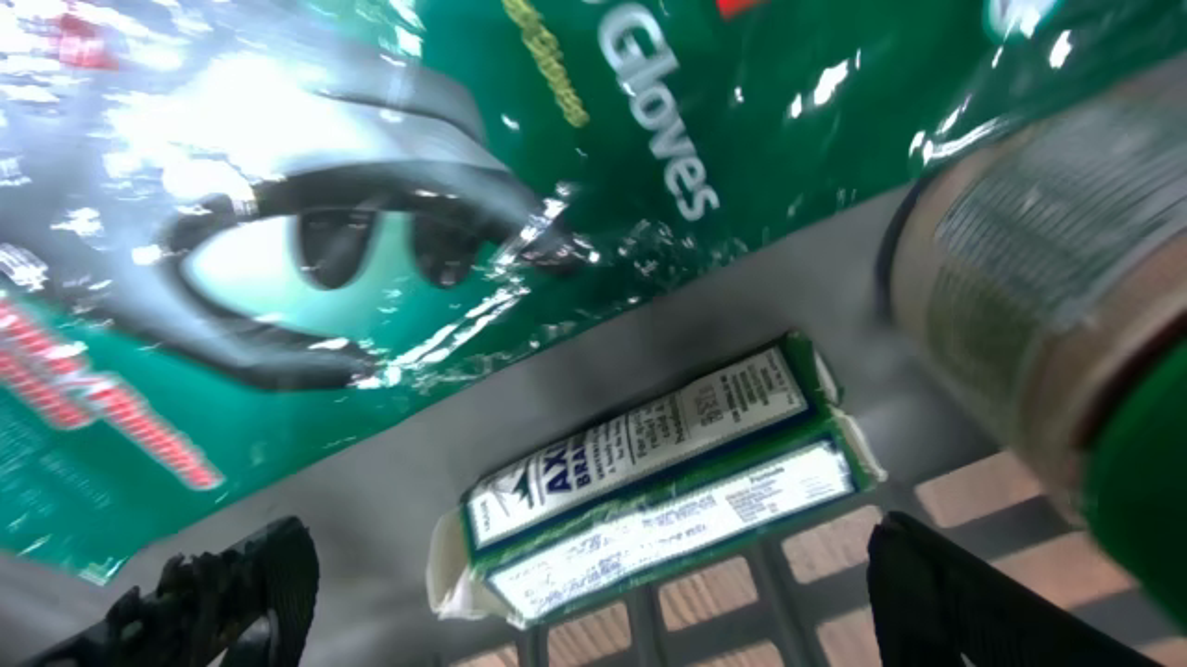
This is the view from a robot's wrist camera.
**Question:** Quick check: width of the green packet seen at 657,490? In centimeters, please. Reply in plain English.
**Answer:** The estimated width of the green packet seen at 657,490 is 3.9 cm.

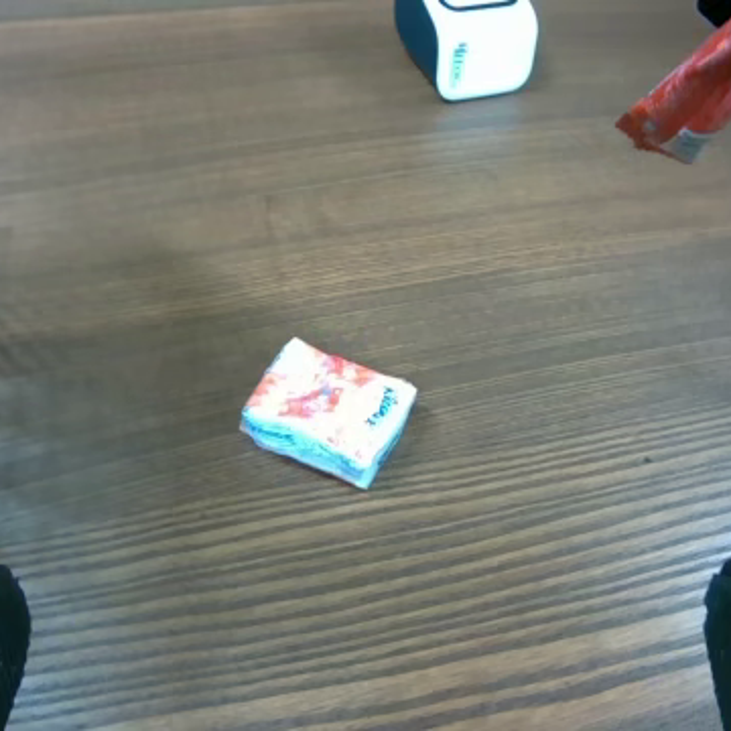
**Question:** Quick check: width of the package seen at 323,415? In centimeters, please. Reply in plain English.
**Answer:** The estimated width of the package seen at 323,415 is 7.1 cm.

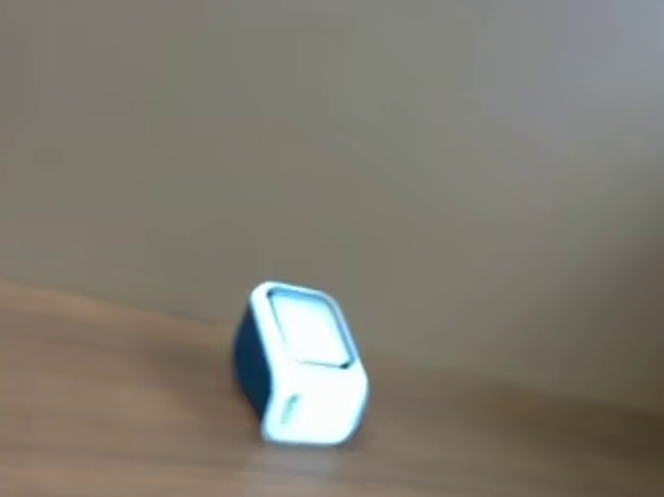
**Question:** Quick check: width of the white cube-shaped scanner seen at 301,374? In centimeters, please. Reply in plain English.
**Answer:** The estimated width of the white cube-shaped scanner seen at 301,374 is 10.7 cm.

